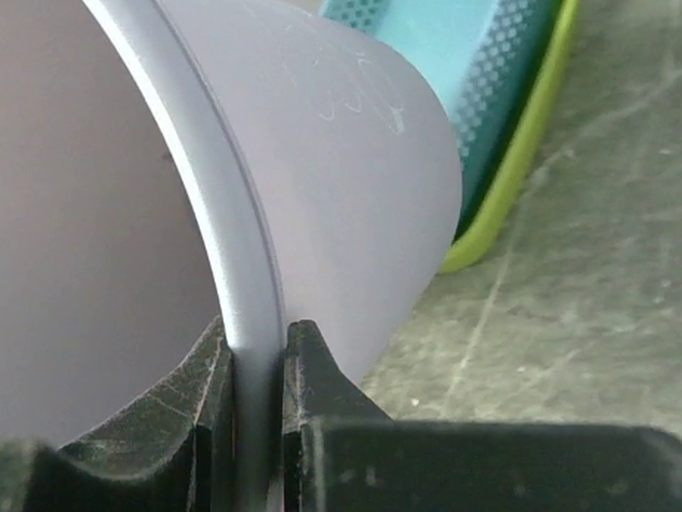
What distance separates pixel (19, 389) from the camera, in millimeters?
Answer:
249 millimeters
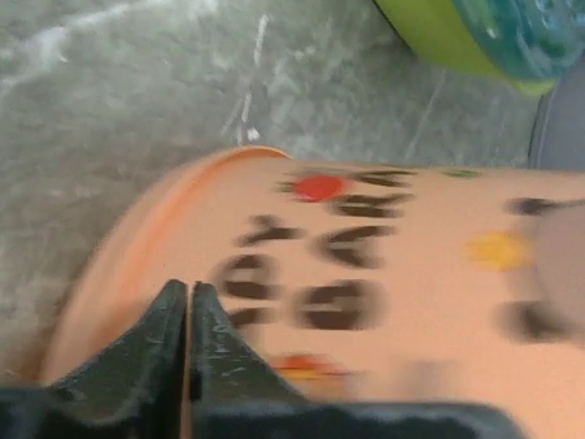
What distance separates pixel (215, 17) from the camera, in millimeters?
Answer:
275 millimeters
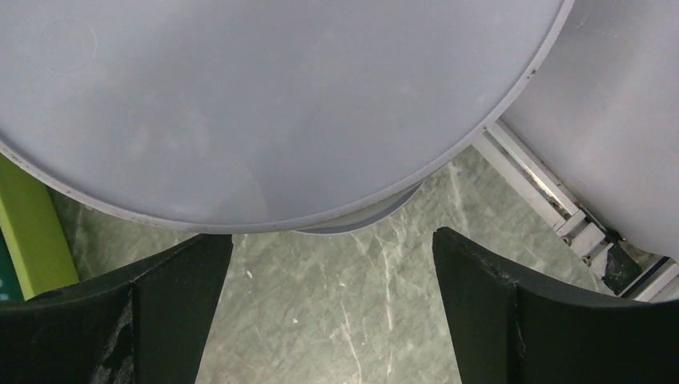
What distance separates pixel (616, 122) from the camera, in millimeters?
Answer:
258 millimeters
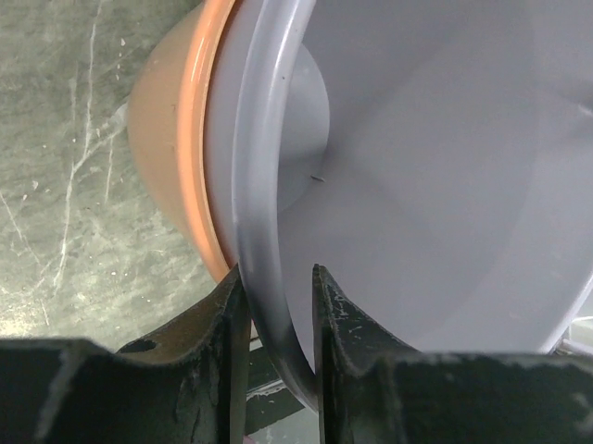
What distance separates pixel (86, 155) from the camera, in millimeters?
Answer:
354 millimeters
